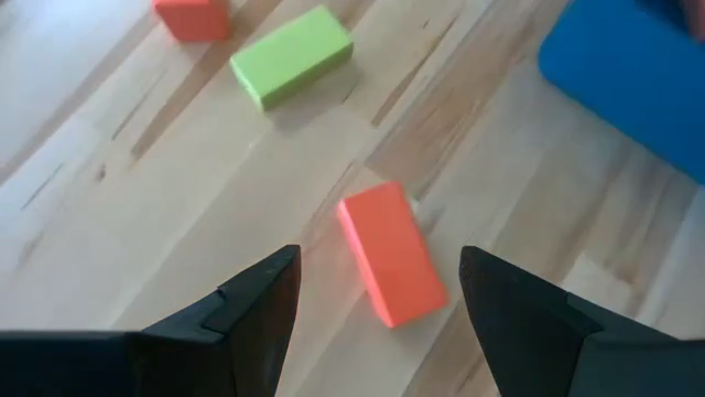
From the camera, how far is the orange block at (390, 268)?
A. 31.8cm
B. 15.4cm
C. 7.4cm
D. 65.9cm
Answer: B
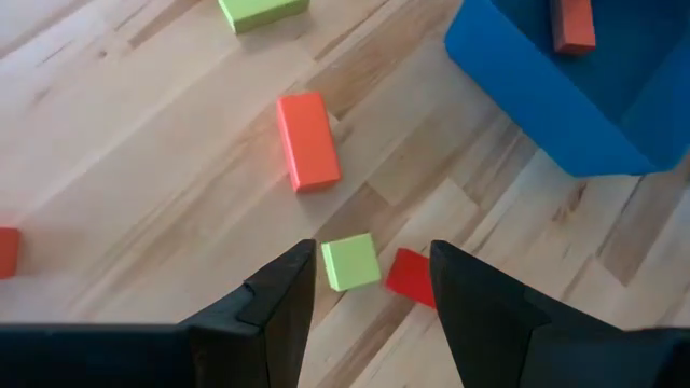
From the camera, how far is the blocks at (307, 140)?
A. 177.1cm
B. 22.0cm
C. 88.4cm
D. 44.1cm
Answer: B
